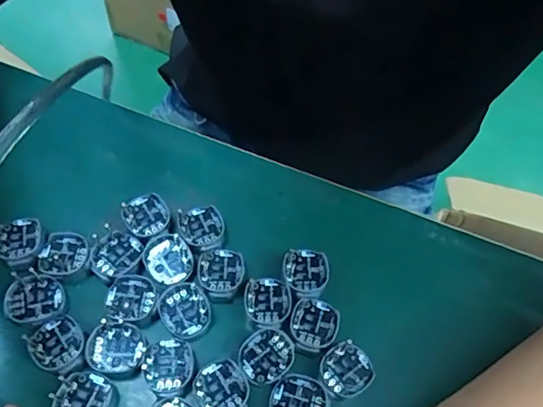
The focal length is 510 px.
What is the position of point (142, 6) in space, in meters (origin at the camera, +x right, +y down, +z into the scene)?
(-0.350, -0.535, 1.368)

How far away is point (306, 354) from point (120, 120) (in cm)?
19.1

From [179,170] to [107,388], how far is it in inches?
5.40

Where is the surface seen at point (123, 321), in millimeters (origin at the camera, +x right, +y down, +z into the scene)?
(-76, 61, 260)

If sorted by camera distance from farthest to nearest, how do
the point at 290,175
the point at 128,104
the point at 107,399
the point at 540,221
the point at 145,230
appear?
the point at 128,104
the point at 540,221
the point at 290,175
the point at 145,230
the point at 107,399

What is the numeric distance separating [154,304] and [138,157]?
105 millimetres

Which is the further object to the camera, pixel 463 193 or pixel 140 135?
pixel 463 193

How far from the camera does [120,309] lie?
263 millimetres

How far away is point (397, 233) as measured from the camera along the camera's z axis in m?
0.309

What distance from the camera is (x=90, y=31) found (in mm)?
1394

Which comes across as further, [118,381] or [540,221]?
[540,221]

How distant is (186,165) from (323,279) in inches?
4.59

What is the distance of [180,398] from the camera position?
0.800 ft

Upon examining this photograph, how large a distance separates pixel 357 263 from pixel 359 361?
0.224 ft

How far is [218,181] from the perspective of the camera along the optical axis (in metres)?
0.320

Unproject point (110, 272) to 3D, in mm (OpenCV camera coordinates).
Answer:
(-87, 37, 273)

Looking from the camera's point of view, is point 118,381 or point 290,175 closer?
point 118,381

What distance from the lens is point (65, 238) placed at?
0.282m

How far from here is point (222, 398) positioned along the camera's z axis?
0.804 feet

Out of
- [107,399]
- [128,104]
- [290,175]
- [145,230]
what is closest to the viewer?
[107,399]

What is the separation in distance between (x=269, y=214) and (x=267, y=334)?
0.076 metres

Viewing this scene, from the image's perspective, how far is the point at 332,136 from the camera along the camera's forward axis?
377mm

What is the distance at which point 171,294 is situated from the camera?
0.270 m
